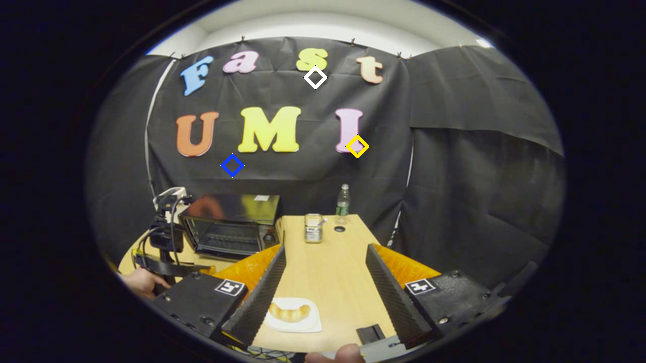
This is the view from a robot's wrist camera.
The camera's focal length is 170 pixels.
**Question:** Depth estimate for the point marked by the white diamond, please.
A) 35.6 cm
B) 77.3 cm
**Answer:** B) 77.3 cm

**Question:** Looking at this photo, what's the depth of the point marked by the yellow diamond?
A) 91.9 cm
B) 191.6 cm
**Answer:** A) 91.9 cm

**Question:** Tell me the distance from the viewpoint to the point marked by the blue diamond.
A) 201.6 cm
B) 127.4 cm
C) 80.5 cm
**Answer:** C) 80.5 cm

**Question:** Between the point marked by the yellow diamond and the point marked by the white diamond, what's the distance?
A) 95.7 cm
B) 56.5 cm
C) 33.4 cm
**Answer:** B) 56.5 cm

